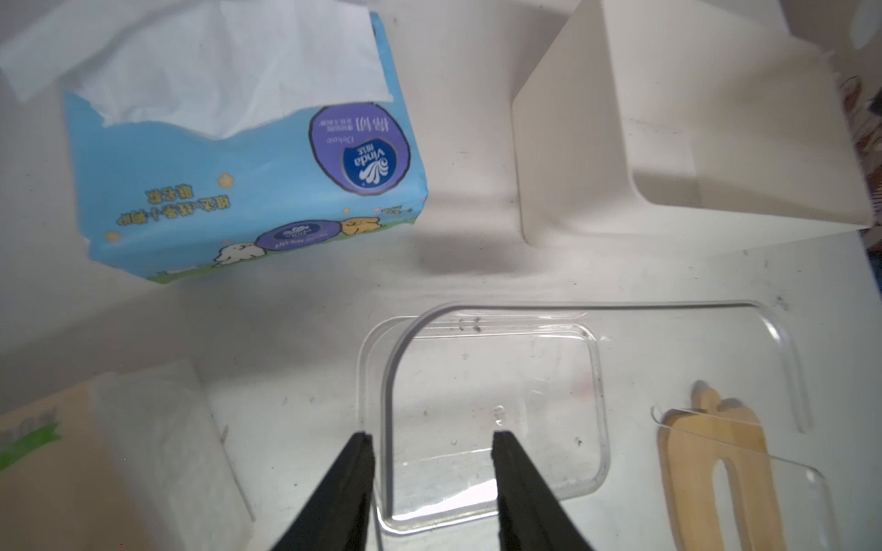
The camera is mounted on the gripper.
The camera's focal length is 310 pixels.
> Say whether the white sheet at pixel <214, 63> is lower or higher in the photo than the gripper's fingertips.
higher
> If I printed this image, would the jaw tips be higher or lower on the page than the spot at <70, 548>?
higher
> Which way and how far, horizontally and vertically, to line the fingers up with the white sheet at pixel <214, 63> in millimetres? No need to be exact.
89 mm to the left, then 101 mm up
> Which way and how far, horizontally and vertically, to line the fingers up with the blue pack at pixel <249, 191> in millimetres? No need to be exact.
75 mm to the left, then 58 mm up
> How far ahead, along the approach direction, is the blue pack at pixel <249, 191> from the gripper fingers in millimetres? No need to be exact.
63 mm
